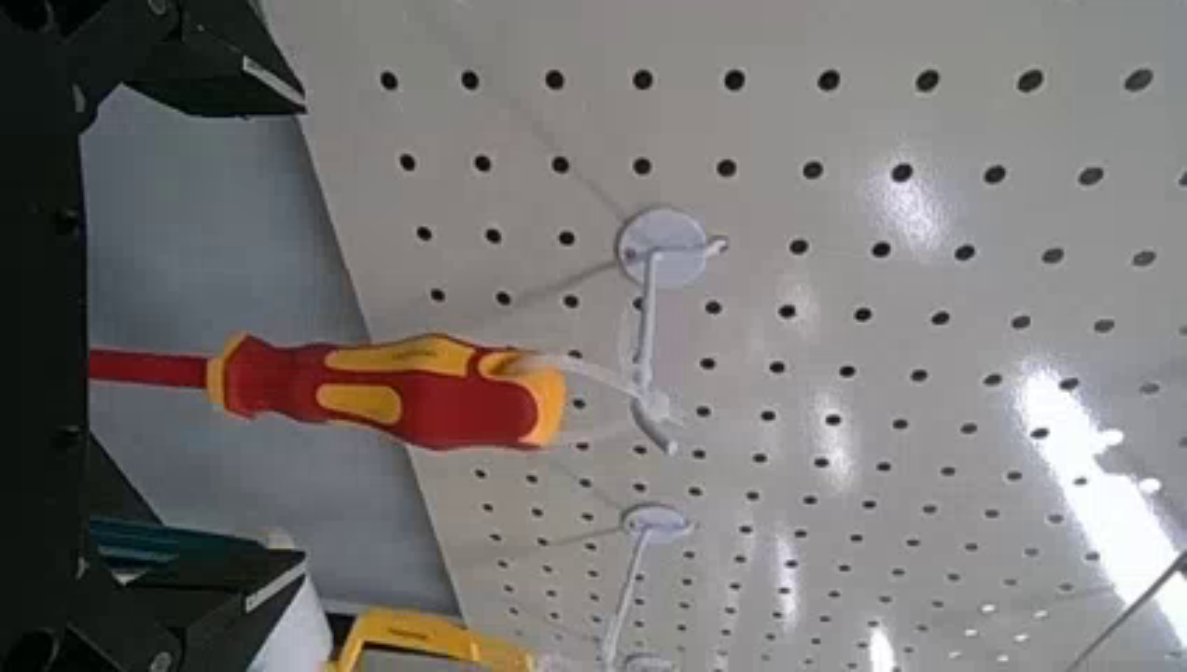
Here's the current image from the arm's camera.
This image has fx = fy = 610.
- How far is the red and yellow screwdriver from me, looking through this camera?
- Approximately 158mm.
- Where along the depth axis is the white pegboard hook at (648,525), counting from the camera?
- Approximately 335mm.
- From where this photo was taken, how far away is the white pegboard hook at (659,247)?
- Approximately 228mm.
